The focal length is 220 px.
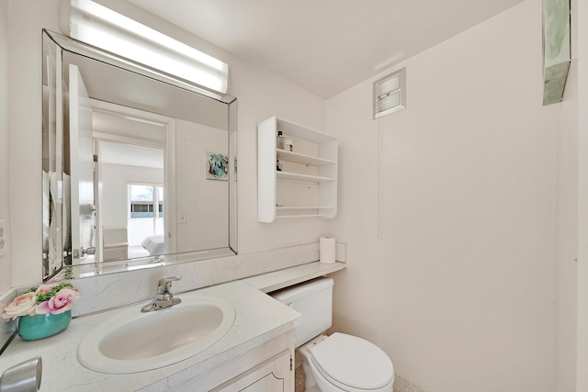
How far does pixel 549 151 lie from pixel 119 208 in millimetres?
1996

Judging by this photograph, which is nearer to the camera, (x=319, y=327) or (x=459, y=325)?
(x=459, y=325)

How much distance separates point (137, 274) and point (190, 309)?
311 mm

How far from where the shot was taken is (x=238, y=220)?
1.42 m

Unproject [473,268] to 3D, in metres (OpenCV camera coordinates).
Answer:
(0.96, 0.39, 1.16)

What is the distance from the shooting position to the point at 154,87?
45.3 inches

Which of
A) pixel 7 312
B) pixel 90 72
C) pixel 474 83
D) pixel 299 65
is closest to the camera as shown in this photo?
pixel 7 312

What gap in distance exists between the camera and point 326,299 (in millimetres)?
1579

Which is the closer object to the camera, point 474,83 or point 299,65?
point 474,83

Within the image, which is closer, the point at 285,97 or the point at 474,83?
the point at 474,83

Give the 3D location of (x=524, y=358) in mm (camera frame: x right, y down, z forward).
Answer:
(1077, 761, 1017)

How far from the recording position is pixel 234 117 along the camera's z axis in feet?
4.60

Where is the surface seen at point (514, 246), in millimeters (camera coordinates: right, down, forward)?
(1062, 244, 1049)

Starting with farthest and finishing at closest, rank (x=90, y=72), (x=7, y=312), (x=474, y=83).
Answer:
1. (x=474, y=83)
2. (x=90, y=72)
3. (x=7, y=312)

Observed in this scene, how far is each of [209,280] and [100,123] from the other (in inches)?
37.8

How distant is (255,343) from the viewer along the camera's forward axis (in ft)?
2.55

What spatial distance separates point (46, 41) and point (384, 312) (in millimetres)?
2271

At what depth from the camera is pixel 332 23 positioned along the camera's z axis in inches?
46.1

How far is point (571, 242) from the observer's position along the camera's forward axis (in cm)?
65

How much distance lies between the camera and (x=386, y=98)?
5.06ft

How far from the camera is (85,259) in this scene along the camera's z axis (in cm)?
98

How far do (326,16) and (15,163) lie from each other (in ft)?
4.94

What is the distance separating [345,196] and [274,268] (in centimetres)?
81
